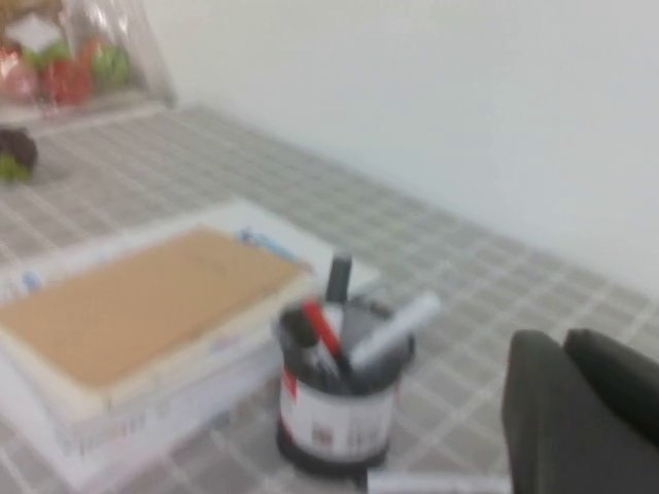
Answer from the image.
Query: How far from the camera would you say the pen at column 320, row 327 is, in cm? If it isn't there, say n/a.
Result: Roughly 40.1cm from the viewpoint.
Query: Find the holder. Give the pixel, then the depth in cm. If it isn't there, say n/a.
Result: column 336, row 412, 39.5cm
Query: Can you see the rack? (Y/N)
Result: N
